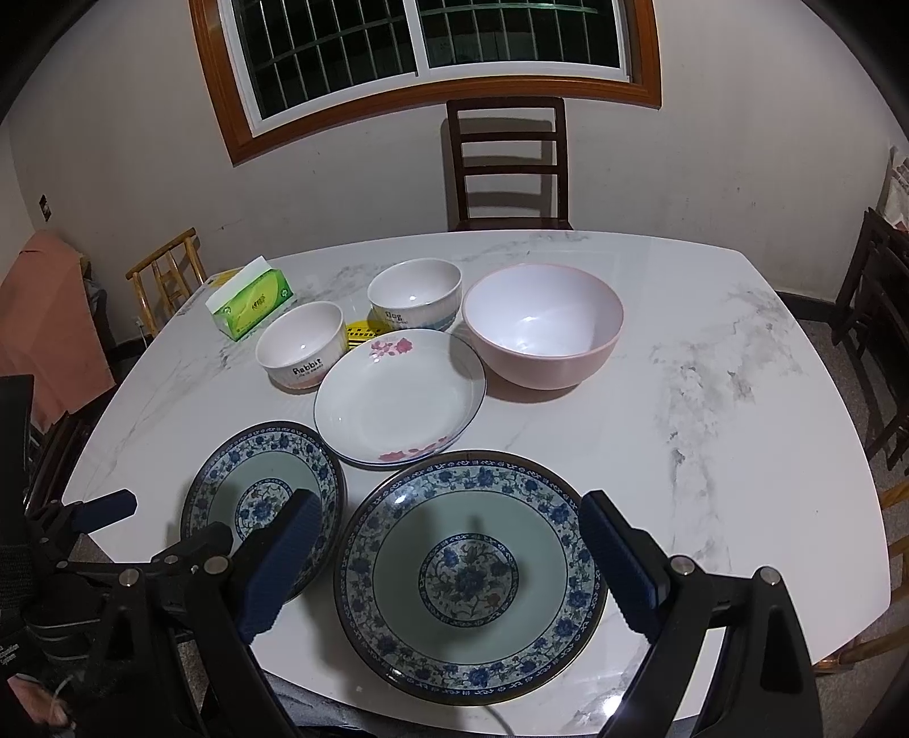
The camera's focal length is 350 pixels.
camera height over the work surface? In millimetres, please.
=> 267 millimeters.
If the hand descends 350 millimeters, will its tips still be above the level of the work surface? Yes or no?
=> No.
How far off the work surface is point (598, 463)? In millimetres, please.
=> 0 millimeters.
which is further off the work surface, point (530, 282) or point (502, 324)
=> Point (530, 282).
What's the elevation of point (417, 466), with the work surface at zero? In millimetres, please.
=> 23 millimeters.
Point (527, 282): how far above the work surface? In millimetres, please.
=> 66 millimeters.
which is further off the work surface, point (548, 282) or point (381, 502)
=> Point (548, 282).
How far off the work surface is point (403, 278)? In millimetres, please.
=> 46 millimeters.
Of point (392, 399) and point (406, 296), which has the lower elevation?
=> Point (392, 399).
